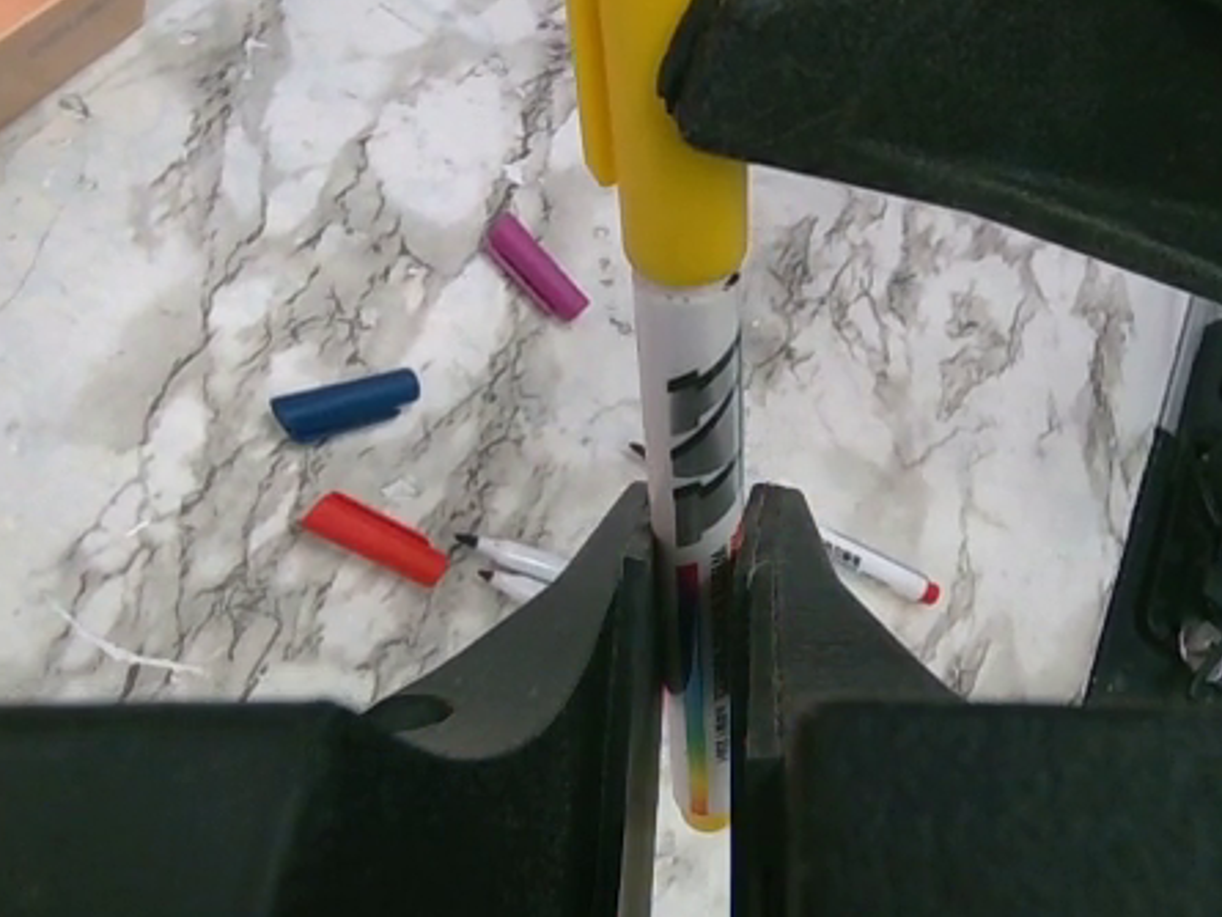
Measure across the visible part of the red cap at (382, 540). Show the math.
Real span ≈ 4.0 cm
Opposite edges: (315, 508), (444, 570)
Span in the image = √((444 - 315)² + (570 - 508)²) = 143 px
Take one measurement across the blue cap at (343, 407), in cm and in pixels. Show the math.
Real span ≈ 4.0 cm
Opposite edges: (280, 422), (420, 391)
Span in the image = √((420 - 280)² + (422 - 391)²) = 143 px
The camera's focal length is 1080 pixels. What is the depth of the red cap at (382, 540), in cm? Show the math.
Depth = focal length × real span / span in the image = 1080 × 4.0 / 143 = 30.2 cm
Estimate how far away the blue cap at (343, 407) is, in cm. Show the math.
Depth = focal length × real span / span in the image = 1080 × 4.0 / 143 = 30.2 cm
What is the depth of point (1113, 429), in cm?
51.4
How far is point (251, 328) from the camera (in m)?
0.315
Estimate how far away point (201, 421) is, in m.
0.300
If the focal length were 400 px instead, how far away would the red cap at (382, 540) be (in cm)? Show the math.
Depth = focal length × real span / span in the image = 400 × 4.0 / 143 = 11.2 cm
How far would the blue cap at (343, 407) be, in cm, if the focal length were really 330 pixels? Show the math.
Depth = focal length × real span / span in the image = 330 × 4.0 / 143 = 9.2 cm
